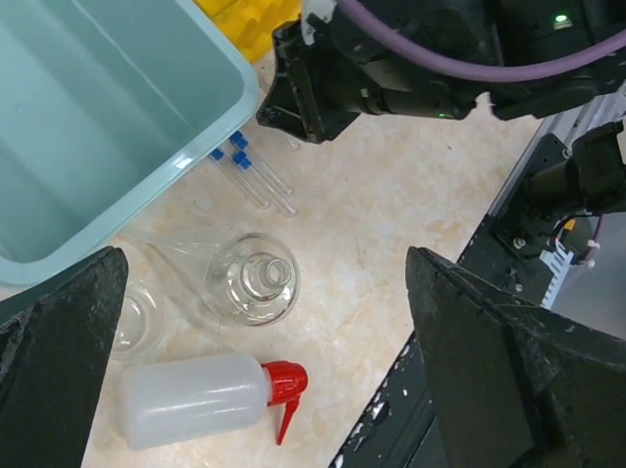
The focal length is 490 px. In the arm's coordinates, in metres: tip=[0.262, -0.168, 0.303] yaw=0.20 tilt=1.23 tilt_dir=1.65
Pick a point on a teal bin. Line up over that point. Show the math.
Teal bin: pixel (3, 52)
Where the gripper would land: (154, 329)
Offset right in the image ≈ -0.150 m
Offset up in the image ≈ 0.230 m
Image right, in the arm's axes = (cos(yaw), sin(yaw)) = (cos(0.20), sin(0.20)) = (0.980, 0.199)
Image up, in the arm's axes = (-sin(yaw), cos(yaw)) = (-0.199, 0.980)
Move = offset right × image right + offset up × image up = -0.150 × (0.980, 0.199) + 0.230 × (-0.199, 0.980) = (-0.193, 0.196) m
Goal = tip + move = (0.262, -0.168) + (-0.193, 0.196) = (0.069, 0.028) m
Length of the move = √((-0.193)² + 0.196²) = 0.275 m
Lined up before moving (within 0.02 m)? 0.275 ≥ 0.02, so no
